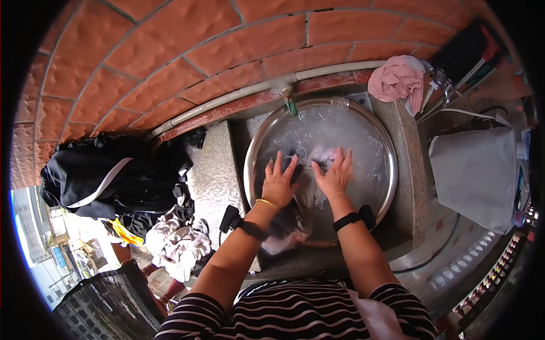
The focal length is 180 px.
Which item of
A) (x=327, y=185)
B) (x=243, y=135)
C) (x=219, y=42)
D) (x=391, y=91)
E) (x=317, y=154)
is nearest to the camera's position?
(x=219, y=42)

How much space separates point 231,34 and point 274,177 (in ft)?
1.202

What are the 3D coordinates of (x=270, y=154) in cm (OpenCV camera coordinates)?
(-2.3, -4.0, 53.8)

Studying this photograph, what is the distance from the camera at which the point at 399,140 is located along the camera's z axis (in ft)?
1.400

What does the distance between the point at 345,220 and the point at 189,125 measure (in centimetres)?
49.7

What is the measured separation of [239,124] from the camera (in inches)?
24.17

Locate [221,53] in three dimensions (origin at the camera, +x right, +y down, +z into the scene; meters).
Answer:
(-0.094, -0.194, 0.237)

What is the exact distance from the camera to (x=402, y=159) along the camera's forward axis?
0.434 meters

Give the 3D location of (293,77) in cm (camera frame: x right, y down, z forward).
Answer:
(3.7, -21.4, 37.1)

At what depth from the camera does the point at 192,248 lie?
1.553 feet

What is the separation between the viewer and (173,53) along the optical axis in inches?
7.48

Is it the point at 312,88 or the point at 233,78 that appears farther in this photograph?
the point at 312,88

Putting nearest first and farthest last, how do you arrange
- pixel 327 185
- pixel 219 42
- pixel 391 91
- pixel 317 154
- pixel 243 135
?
pixel 219 42 < pixel 391 91 < pixel 327 185 < pixel 317 154 < pixel 243 135

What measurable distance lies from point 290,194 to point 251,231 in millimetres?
153

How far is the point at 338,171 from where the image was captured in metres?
0.483

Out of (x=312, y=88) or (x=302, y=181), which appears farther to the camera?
(x=302, y=181)

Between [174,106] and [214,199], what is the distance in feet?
1.001

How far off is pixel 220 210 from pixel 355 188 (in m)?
0.445

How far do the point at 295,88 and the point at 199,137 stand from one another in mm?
341

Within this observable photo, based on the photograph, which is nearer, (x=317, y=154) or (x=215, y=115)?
(x=215, y=115)

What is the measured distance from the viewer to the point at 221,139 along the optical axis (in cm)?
52.4

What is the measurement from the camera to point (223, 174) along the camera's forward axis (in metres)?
0.520

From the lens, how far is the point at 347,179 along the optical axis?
493 millimetres
